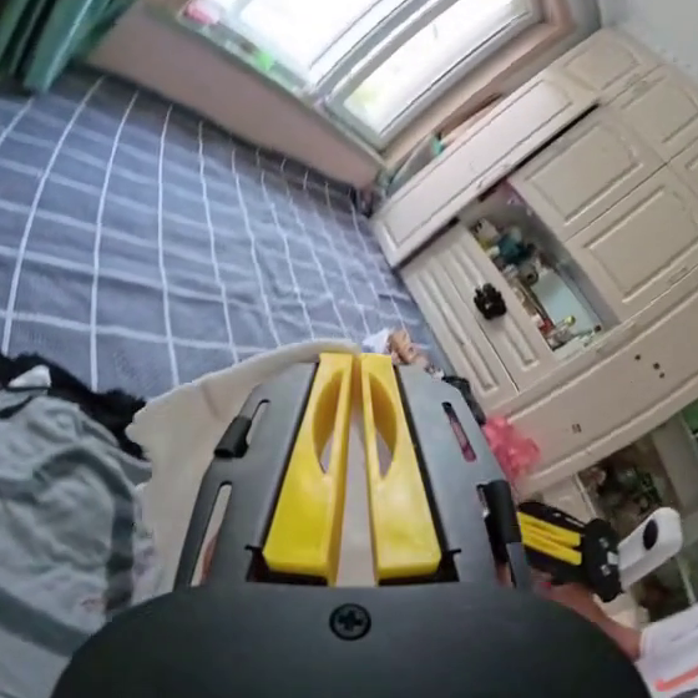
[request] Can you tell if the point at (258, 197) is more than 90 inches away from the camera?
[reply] No
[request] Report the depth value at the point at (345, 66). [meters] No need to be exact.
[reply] 1.64 meters from the camera.
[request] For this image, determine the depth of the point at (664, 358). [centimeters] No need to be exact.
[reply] I'd estimate 125 centimeters.
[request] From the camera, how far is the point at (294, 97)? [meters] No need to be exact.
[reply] 1.51 meters.
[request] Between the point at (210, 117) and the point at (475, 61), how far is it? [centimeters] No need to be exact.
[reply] 176 centimeters or so.
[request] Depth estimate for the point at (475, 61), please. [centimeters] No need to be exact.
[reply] Roughly 180 centimeters.
